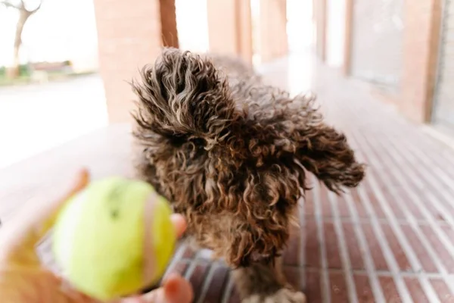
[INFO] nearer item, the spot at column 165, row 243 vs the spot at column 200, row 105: The spot at column 165, row 243
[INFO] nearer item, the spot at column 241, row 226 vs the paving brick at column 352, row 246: The spot at column 241, row 226
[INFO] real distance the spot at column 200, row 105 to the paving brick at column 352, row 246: 60.7 cm
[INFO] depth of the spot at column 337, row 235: 147.8 cm
